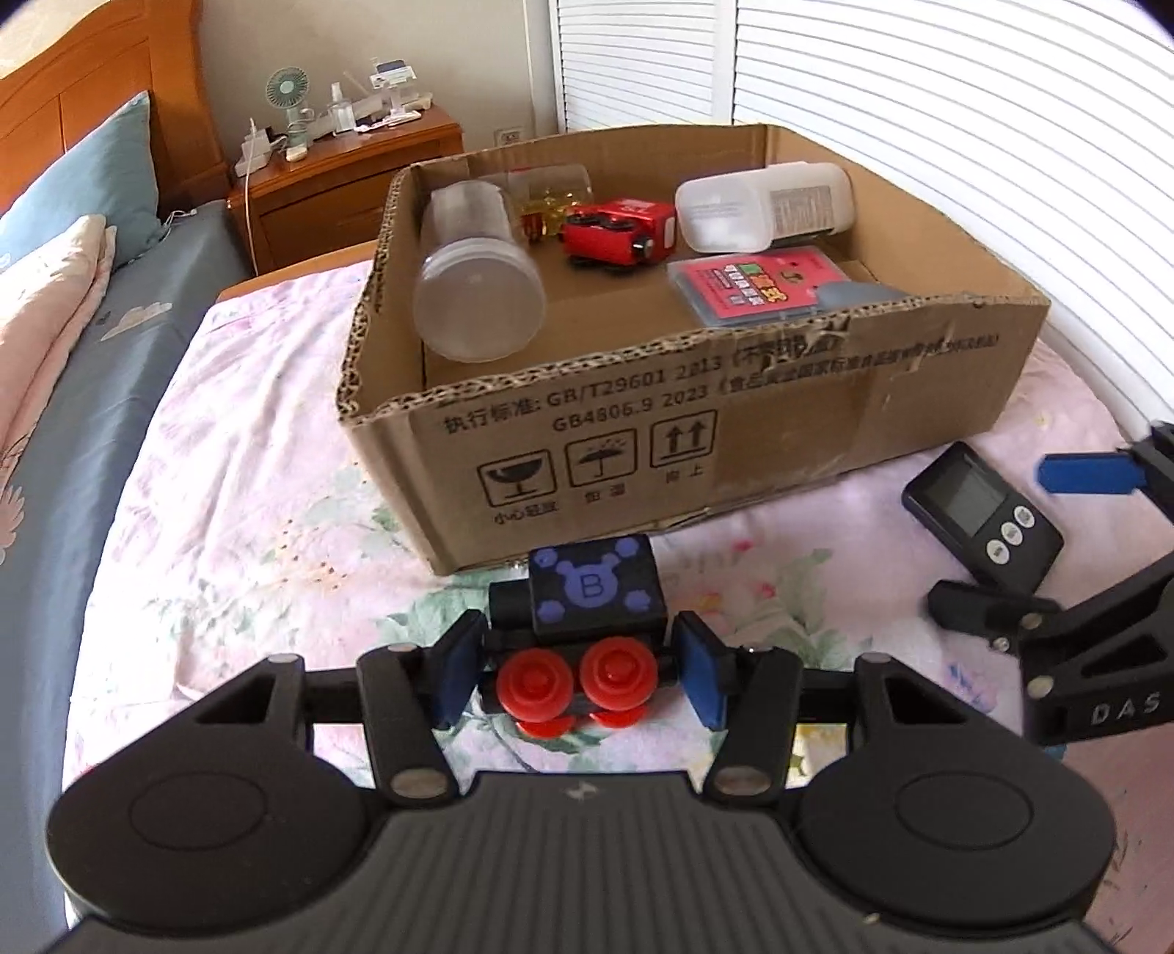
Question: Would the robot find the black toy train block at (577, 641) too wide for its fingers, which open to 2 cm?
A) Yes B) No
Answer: A

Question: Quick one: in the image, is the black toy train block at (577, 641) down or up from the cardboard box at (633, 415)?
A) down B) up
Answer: A

